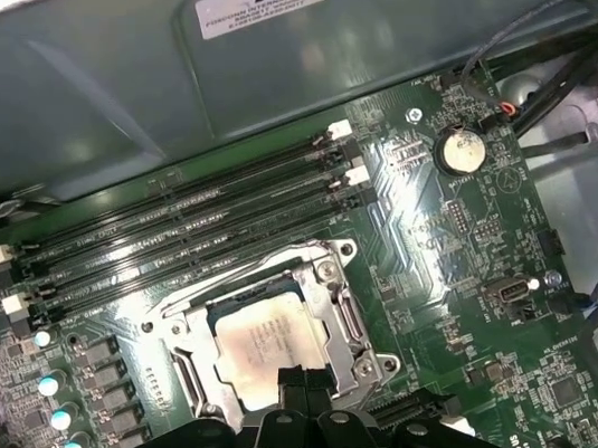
Comparing the cpu @ (255, 339) and pixel (122, 70), the more distant object is the cpu @ (255, 339).
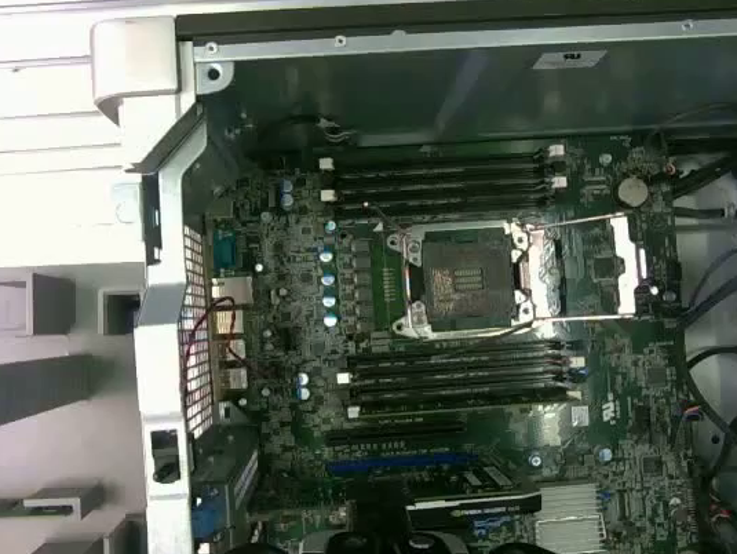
Comparing pixel (569, 509) and pixel (480, 4), the more distant object is pixel (569, 509).
